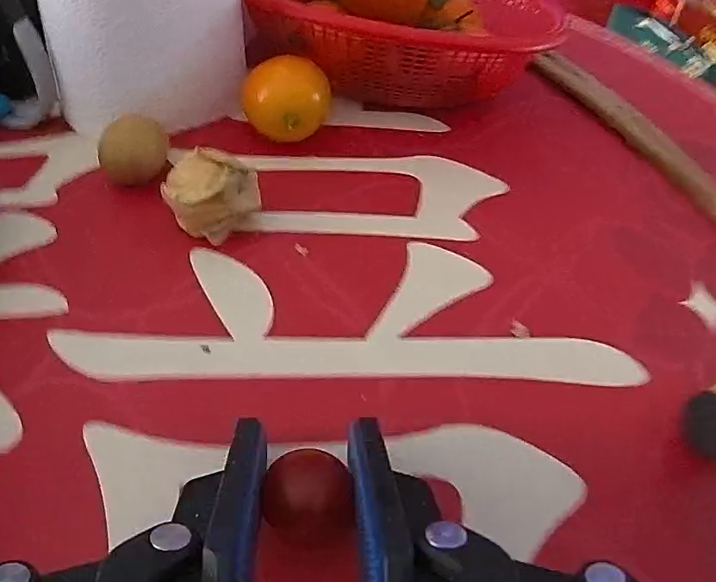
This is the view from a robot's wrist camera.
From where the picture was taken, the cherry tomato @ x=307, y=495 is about 4 inches away.
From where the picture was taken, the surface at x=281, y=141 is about 8 inches away.
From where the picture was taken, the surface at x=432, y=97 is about 9 inches away.
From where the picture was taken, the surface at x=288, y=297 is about 6 inches away.
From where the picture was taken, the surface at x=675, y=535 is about 5 inches away.
